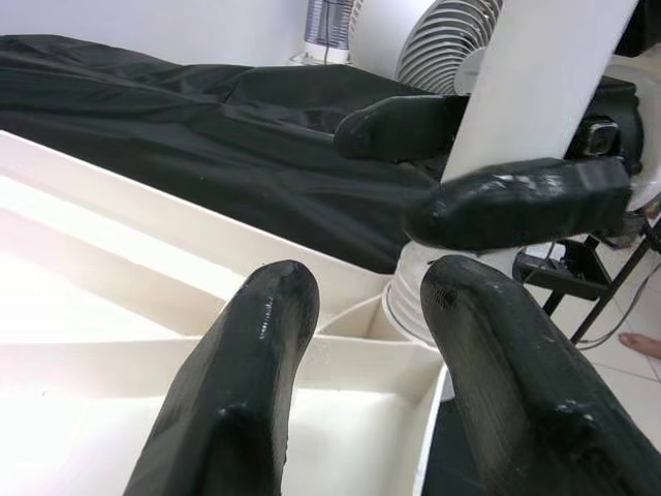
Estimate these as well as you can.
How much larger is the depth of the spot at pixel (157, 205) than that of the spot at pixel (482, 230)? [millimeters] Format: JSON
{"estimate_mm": 123}
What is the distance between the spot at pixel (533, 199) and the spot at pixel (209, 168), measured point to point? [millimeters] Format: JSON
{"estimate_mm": 275}
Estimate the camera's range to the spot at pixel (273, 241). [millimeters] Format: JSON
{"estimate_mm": 222}
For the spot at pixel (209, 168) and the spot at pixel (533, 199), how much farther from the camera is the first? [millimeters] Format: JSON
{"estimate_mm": 217}
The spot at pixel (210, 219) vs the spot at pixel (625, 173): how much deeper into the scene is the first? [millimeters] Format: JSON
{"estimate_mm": 99}
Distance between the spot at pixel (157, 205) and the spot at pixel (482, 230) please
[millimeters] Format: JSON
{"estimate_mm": 194}
